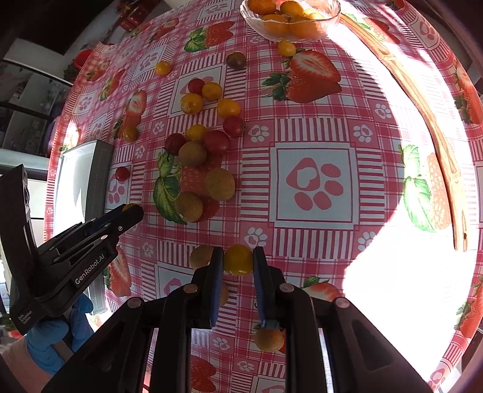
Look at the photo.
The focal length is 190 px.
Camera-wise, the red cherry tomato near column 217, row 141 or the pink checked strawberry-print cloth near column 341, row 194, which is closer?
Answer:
The pink checked strawberry-print cloth.
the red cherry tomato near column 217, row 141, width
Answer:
2.4 cm.
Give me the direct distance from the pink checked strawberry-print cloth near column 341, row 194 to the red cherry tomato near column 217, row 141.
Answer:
11.6 cm.
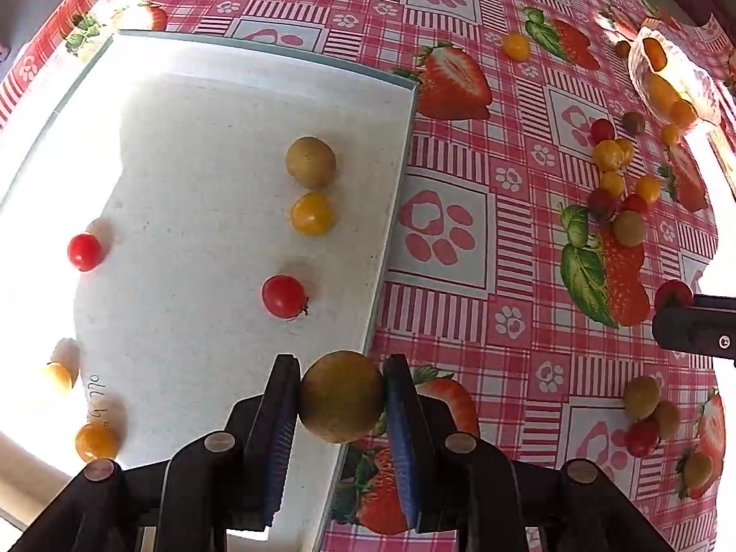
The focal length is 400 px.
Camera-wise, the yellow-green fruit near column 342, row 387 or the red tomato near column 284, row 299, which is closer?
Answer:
The yellow-green fruit.
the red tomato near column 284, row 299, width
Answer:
2.0 cm.
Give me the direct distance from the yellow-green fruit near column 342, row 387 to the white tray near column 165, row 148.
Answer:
18.7 cm.
